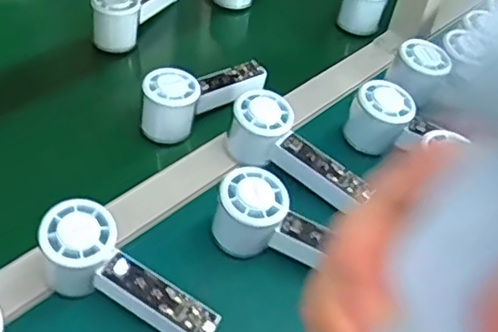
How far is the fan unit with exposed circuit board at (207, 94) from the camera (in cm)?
62.8
